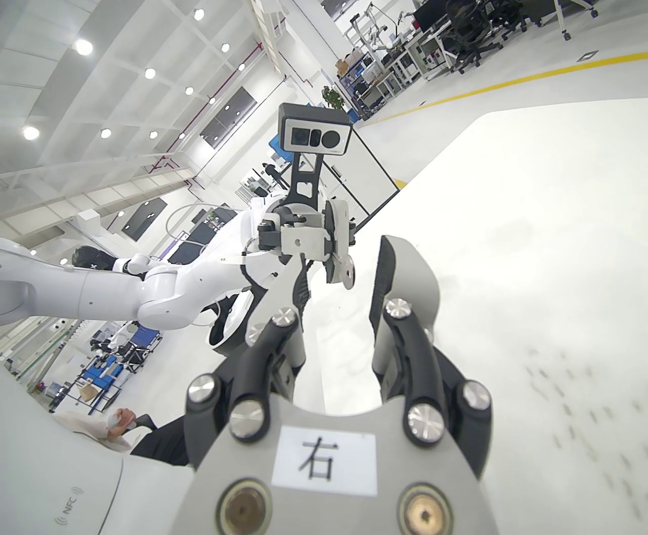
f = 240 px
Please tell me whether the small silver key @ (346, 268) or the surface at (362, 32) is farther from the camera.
the surface at (362, 32)
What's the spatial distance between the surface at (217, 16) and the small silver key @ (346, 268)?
It comes to 650.4 centimetres.
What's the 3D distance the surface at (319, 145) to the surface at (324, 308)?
Around 34.8 centimetres, point to point.
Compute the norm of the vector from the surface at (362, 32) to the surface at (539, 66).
They're about 465.1 centimetres apart.
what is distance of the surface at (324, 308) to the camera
Roughly 51.8 centimetres.
